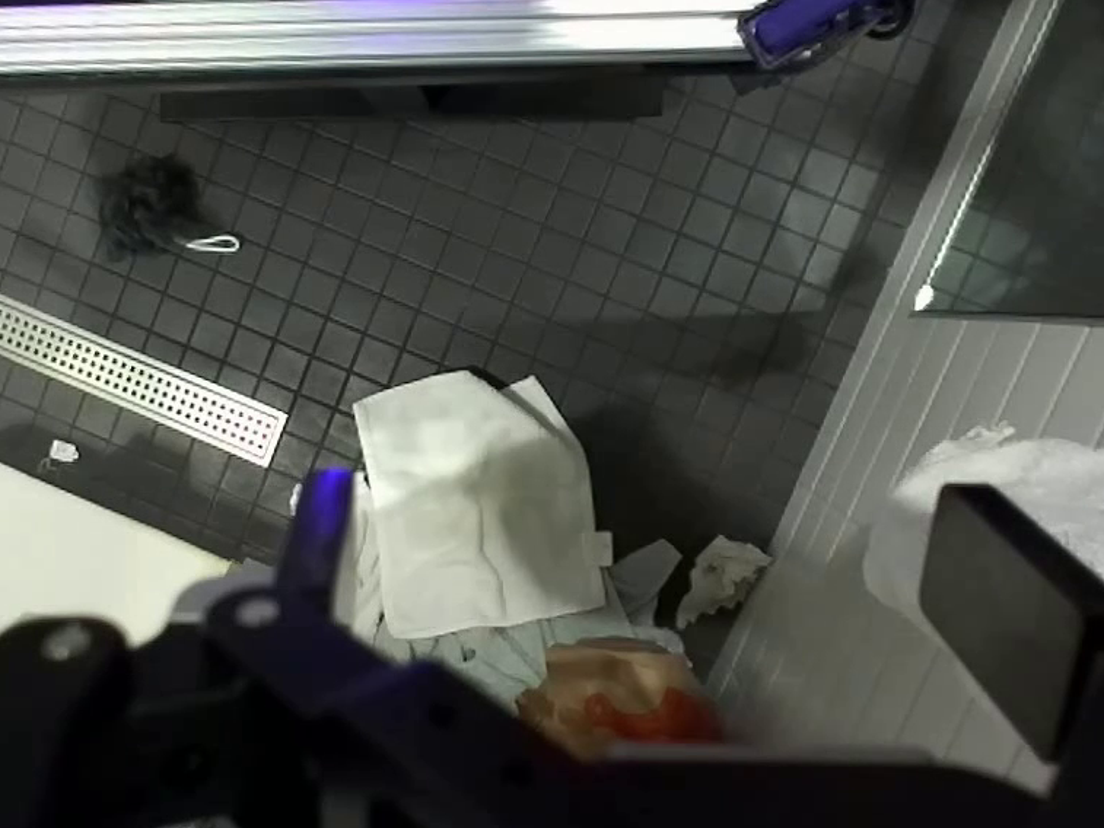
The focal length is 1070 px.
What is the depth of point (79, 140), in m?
1.36
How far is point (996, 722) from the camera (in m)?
0.68
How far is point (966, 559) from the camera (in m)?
0.15
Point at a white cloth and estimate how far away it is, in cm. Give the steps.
Pixel: (481, 505)
Edge pixels: (461, 372), (497, 625)
Span in the image = √((497 - 461)² + (625 - 372)²) = 256 px
True span ≈ 30.6 cm
Distance = focal length × true span / span in the image = 1070 × 30.6 / 256 = 127.9 cm
